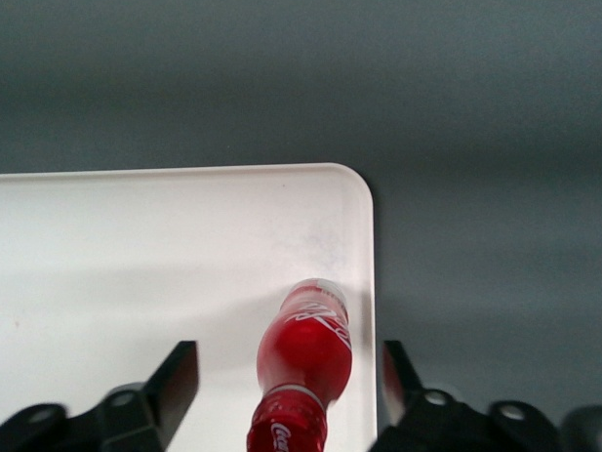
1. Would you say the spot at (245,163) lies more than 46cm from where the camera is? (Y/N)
N
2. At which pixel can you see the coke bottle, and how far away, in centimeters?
(307,364), 17.2cm
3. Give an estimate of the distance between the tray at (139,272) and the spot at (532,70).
around 36.4cm
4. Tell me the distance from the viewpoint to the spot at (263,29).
around 30.8cm
